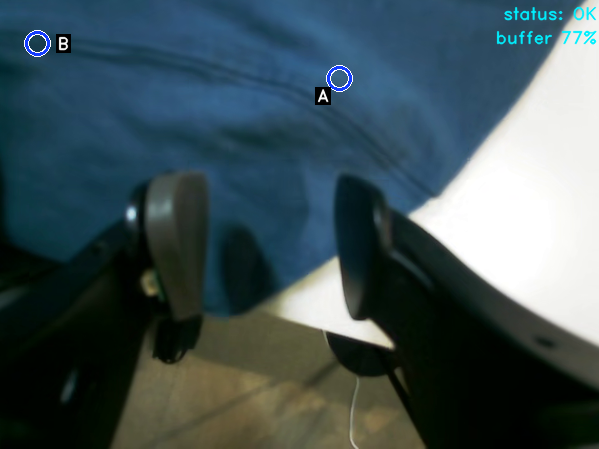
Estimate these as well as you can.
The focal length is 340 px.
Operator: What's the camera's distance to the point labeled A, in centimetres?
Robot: 12.3
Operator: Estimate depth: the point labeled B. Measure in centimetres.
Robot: 11.6
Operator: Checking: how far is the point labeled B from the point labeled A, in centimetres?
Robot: 11.0
